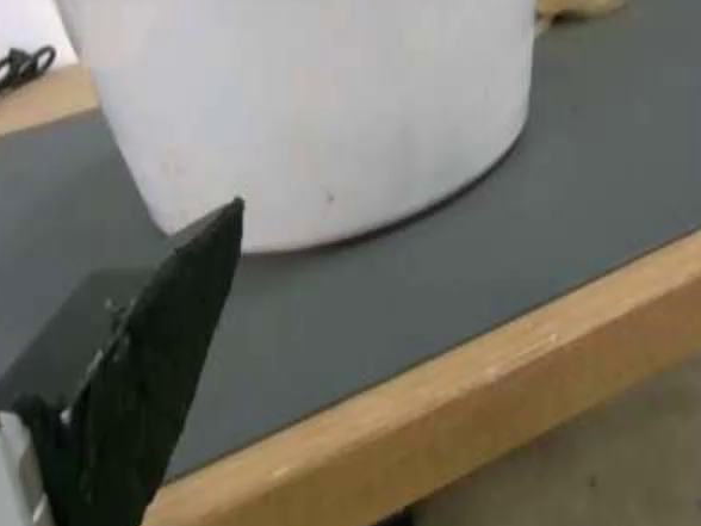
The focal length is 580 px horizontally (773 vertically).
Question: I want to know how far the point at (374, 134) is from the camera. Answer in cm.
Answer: 20.2

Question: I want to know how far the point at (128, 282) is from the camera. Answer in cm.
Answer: 9.9

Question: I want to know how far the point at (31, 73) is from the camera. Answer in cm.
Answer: 67.7

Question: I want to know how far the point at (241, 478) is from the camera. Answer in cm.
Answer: 15.5

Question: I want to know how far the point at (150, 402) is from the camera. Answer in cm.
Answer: 9.4

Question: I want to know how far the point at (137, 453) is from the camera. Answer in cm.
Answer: 9.1

